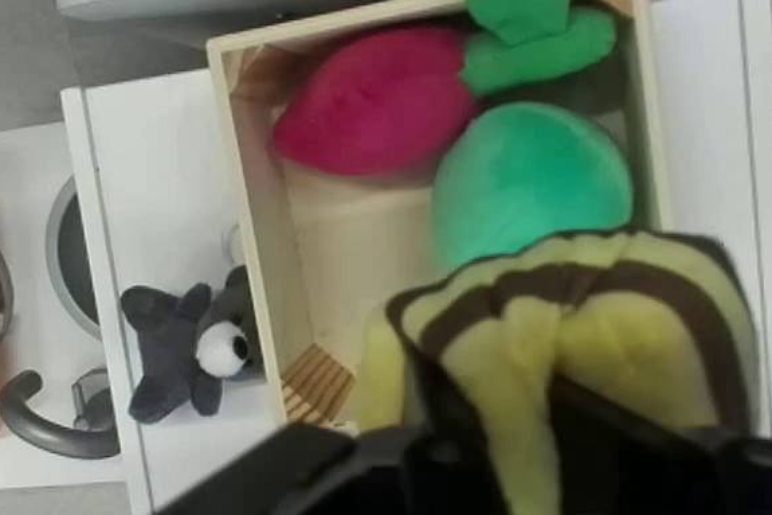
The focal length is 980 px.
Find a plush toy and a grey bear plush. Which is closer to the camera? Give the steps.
Plush toy: at (380, 110), depth ≈ 30.9 cm
Grey bear plush: at (195, 328), depth ≈ 36.7 cm
Compare the depths: 30.9 < 36.7
Closer to the camera: plush toy
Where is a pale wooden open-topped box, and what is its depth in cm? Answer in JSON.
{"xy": [333, 231], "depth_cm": 37.4}
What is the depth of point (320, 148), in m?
0.331
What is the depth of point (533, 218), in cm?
29.4
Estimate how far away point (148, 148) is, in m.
0.386
